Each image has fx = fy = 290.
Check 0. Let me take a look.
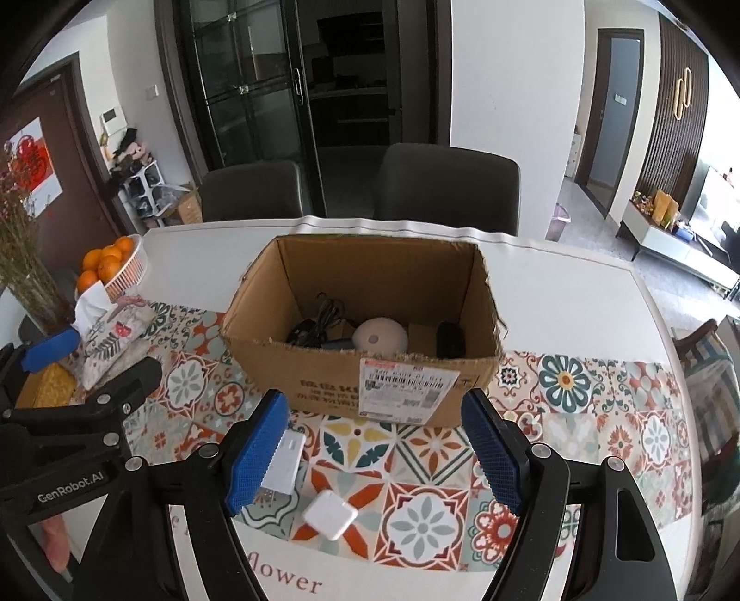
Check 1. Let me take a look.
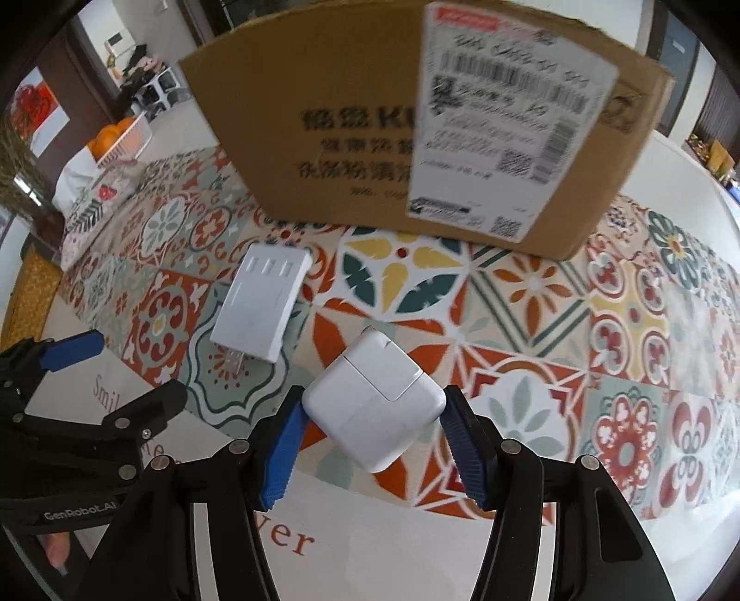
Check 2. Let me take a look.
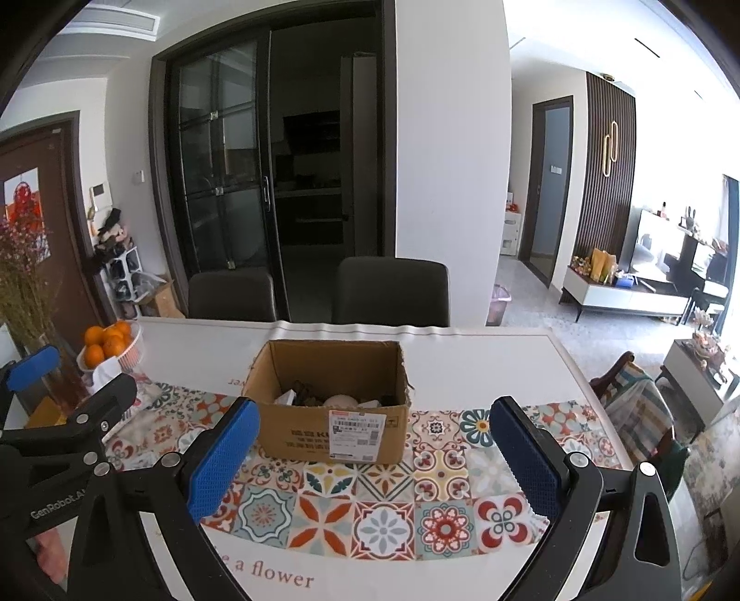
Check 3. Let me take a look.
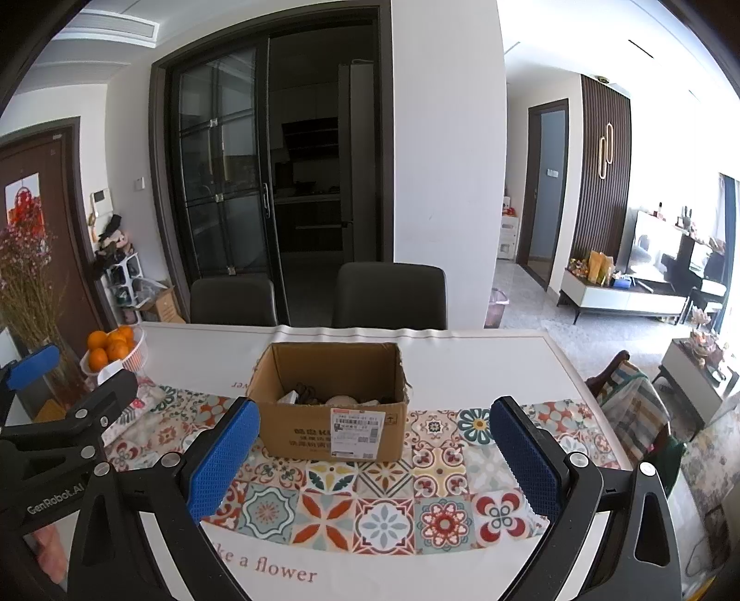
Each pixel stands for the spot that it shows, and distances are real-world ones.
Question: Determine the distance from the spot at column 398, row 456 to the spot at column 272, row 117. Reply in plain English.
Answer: About 389.5 centimetres, straight-line.

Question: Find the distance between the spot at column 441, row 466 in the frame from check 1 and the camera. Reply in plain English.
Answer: Approximately 13.8 centimetres.

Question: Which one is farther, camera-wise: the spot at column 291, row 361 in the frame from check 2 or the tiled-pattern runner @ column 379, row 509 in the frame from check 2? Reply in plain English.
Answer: The spot at column 291, row 361 in the frame from check 2 is more distant.

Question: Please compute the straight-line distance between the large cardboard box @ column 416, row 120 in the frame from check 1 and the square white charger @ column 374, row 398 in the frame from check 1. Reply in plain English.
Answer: Approximately 12.0 centimetres.

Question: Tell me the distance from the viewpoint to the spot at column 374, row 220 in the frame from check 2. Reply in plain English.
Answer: It's 168.2 centimetres away.

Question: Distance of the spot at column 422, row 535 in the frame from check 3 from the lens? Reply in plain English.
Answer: About 33.2 centimetres.

